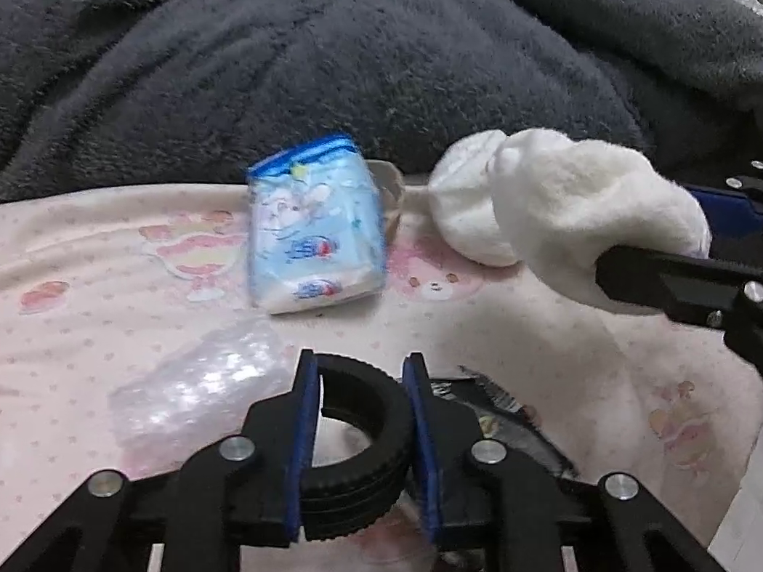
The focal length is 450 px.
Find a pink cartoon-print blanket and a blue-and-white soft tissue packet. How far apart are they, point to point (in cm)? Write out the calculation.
Pink cartoon-print blanket: pixel (38, 307), depth ≈ 16.9 cm
Blue-and-white soft tissue packet: pixel (317, 218), depth ≈ 18.5 cm
Offset across the image ≈ 13.9 cm
Depth offset = 18.5 − 16.9 = 1.6 cm
Straight-line distance = √(offset across the image² + depth offset²) = √(13.9² + 1.6²) = 14.0 cm
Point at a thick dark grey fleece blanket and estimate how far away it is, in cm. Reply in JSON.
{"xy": [180, 54], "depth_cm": 20.1}
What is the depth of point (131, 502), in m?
0.063
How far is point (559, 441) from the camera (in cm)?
16.3
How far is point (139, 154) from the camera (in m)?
0.202
